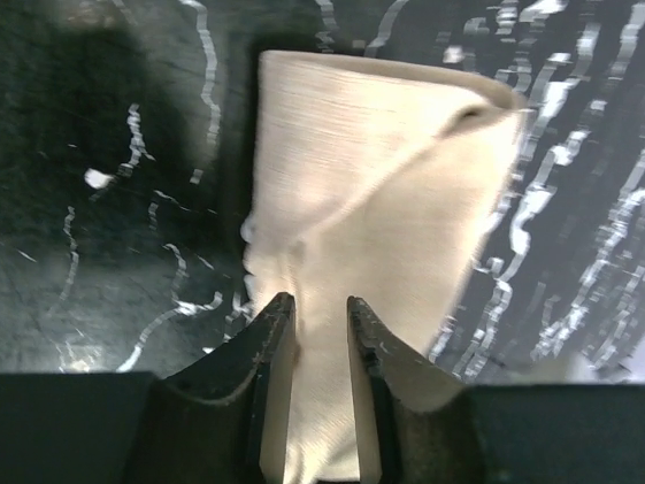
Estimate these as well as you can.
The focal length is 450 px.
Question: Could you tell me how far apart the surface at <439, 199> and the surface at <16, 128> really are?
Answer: It's about 122 mm.

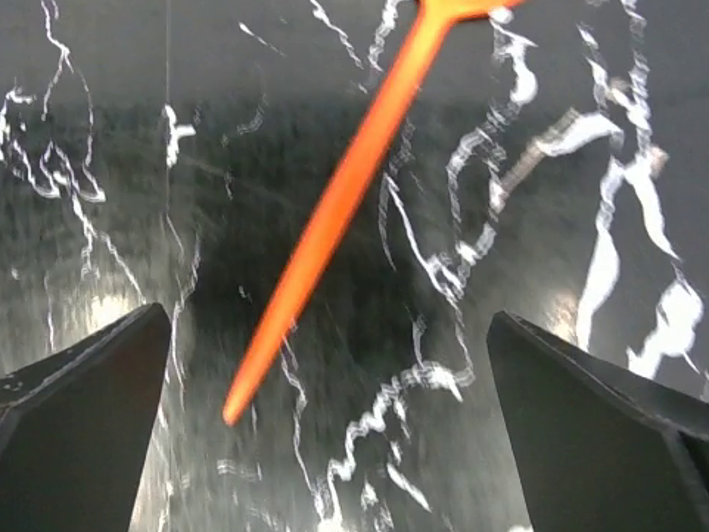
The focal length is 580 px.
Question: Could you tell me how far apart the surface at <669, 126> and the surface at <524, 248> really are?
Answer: It's about 56 mm.

